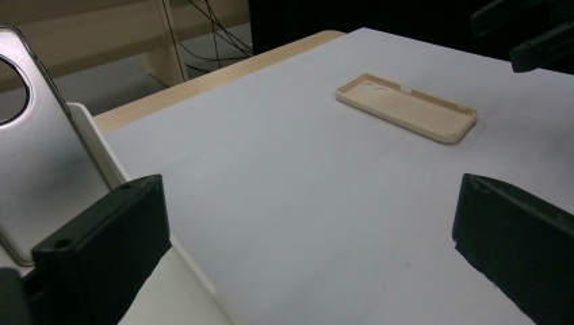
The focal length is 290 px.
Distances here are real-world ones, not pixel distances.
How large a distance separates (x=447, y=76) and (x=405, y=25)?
2.574 feet

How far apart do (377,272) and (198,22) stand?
1.702 m

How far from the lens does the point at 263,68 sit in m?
0.499

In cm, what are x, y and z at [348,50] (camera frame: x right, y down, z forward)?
(11.5, -20.9, 54.6)

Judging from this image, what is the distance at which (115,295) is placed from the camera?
65 millimetres

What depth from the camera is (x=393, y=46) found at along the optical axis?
0.550 meters

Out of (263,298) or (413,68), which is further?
(413,68)

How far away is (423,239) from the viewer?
24.2 centimetres

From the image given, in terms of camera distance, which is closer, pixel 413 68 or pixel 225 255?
pixel 225 255

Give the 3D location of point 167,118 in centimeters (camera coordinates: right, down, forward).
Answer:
(-15.9, -5.9, 39.1)

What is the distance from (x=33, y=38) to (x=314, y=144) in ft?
4.843

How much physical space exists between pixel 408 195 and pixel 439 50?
0.376 meters

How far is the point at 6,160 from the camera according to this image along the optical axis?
0.681 ft

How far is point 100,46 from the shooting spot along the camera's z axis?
137.7cm

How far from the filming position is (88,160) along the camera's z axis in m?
0.243

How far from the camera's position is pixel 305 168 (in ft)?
1.019

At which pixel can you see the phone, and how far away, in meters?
(34,156), 0.218 meters

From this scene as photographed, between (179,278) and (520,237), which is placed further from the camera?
(179,278)
